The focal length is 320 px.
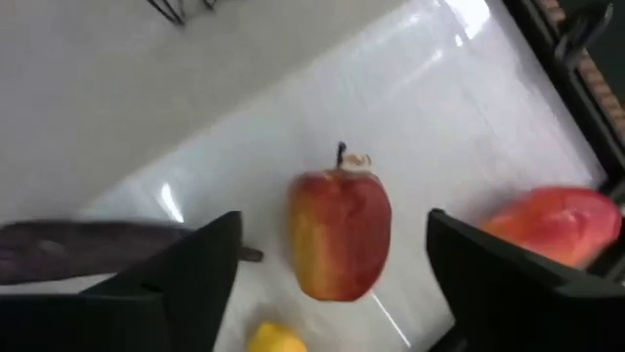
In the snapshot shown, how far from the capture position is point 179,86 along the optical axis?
9.22 inches

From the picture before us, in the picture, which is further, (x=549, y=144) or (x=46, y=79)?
(x=549, y=144)

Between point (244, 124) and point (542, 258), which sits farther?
point (244, 124)

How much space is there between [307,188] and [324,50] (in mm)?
131

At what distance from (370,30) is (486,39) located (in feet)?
0.375

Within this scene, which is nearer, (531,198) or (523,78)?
(531,198)

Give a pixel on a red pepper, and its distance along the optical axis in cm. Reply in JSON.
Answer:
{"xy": [552, 224], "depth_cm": 22.9}

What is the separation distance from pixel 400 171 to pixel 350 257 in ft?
0.363

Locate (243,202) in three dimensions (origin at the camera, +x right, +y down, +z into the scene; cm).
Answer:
(-5.0, 2.0, 23.8)

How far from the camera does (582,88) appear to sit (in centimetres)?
29.5

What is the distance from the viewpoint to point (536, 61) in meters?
0.302

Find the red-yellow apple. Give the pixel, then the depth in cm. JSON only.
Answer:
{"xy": [339, 233], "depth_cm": 17.9}

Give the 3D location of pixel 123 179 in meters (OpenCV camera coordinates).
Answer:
(-0.131, 0.003, 0.222)

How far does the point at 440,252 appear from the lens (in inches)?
3.79

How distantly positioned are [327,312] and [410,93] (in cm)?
19.1

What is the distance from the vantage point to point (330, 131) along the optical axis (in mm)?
255

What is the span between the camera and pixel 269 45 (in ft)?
0.821

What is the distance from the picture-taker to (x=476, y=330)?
0.266 feet

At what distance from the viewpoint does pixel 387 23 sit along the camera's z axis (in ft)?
0.896
